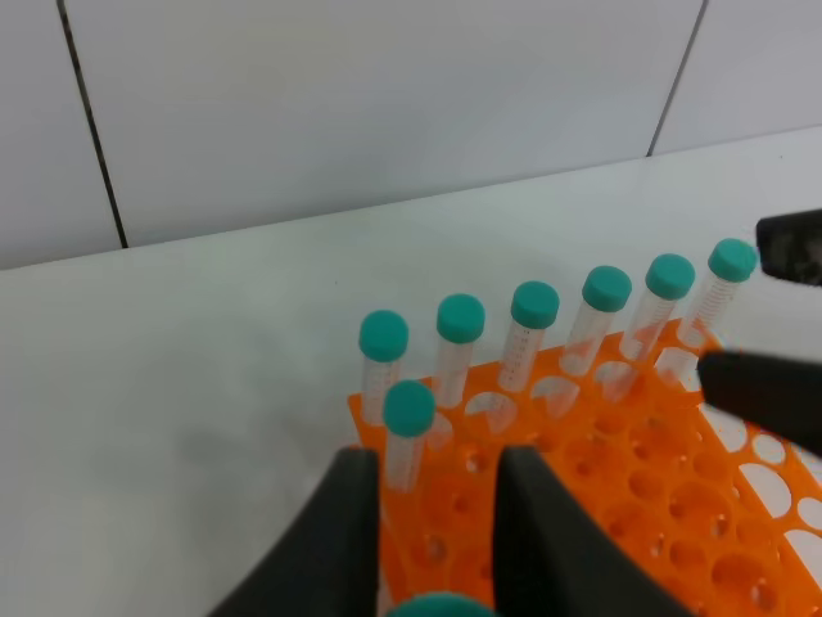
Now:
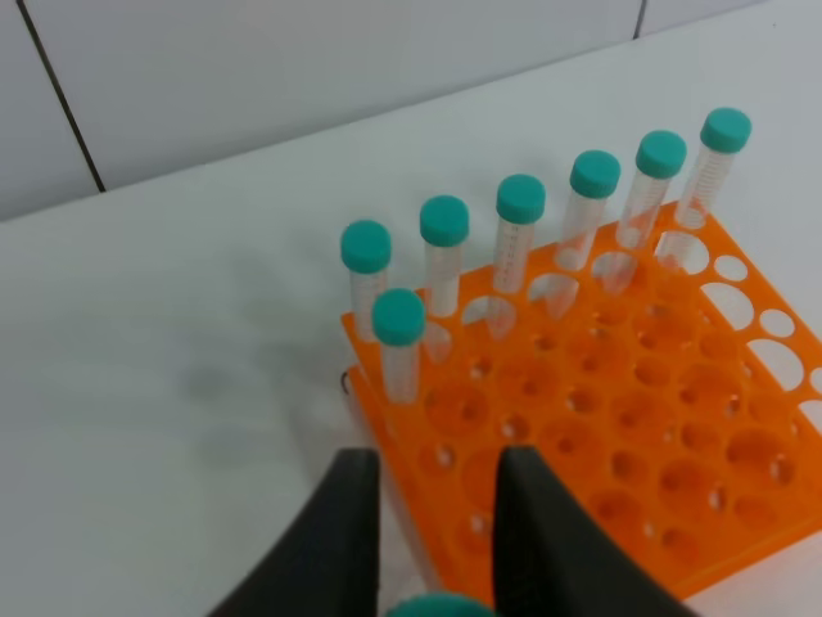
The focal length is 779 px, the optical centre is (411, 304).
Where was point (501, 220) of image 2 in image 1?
[514, 322]
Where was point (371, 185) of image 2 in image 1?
[386, 268]
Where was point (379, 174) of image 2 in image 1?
[395, 257]
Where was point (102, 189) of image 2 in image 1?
[124, 245]
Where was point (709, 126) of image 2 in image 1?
[717, 255]
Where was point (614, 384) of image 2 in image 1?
[607, 493]
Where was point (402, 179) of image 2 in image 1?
[416, 265]
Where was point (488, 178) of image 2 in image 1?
[499, 273]
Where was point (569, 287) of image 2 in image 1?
[570, 390]
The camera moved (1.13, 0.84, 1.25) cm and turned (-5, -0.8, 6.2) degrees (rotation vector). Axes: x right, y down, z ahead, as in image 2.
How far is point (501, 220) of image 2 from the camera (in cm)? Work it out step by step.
Same point in image 1: (514, 322)
Lens distortion: small
Corrected for the turn = (514, 322) rotated by (5, 0.8, -6.2) degrees = (523, 242)
Parallax in x = 523 - 501 = 22 px
Pixels from centre = 523 - 411 = 112 px
Depth = (focal length * move right - pixels from centre * move ahead) / parallax = (779 * 1.13 - 112 * 1.25) / 22 = (880.27 - 140) / 22 = 740.27 / 22 = 33.6 cm
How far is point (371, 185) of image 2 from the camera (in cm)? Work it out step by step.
Same point in image 1: (386, 268)
Lens distortion: small
Corrected for the turn = (386, 268) rotated by (5, 0.8, -6.2) degrees = (389, 202)
Parallax in x = 389 - 371 = 18 px
Pixels from centre = 389 - 411 = -22 px
Depth = (focal length * move right - pixels from centre * move ahead) / parallax = (779 * 1.13 - (-22) * 1.25) / 18 = (880.27 - (-27.5)) / 18 = 907.77 / 18 = 50.4 cm
